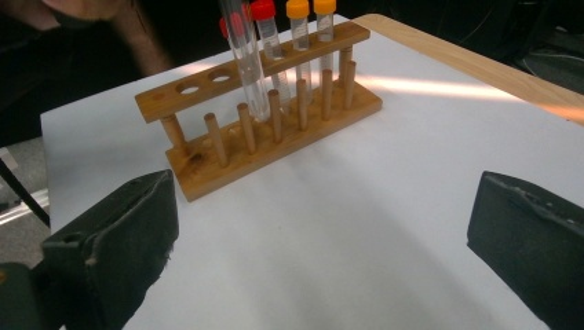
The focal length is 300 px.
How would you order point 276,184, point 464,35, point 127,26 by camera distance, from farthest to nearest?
point 464,35, point 127,26, point 276,184

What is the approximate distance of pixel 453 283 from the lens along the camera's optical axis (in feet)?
0.702

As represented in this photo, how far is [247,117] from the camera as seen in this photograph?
26.5cm

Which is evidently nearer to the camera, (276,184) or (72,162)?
(276,184)

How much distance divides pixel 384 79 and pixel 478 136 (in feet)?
0.464

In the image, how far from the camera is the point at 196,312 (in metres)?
0.214

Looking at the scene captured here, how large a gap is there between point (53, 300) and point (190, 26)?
1220 mm

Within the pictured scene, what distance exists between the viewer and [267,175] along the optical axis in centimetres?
29.9

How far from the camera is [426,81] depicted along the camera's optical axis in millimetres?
390

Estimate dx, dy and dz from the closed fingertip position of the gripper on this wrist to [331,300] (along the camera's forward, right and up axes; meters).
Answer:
(0.100, 0.020, -0.091)

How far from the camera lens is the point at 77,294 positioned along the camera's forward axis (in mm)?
56

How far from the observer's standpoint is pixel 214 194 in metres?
0.287

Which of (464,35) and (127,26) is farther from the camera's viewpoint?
(464,35)

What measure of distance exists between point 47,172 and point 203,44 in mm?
966

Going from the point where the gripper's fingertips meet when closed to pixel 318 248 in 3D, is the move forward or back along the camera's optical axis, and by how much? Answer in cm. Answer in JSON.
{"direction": "forward", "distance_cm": 12.9}

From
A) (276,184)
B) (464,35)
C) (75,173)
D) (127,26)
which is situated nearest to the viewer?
(276,184)

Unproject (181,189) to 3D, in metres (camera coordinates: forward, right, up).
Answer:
(0.294, -0.108, -0.024)

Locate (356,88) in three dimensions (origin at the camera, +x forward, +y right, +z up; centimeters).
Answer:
(36.4, 7.9, 9.2)

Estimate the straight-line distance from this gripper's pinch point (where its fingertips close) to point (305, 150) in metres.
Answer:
0.208

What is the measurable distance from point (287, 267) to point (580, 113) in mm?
399

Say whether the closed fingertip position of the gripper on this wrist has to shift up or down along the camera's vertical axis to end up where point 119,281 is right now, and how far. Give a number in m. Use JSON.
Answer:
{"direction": "down", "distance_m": 0.018}

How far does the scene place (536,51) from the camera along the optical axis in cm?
156.8

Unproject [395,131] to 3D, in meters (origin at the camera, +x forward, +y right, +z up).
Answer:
(0.329, 0.115, 0.037)

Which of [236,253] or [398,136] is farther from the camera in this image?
[398,136]

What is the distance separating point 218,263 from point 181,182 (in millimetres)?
88

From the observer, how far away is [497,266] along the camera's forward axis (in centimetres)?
7.6

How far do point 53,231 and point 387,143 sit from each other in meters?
0.334
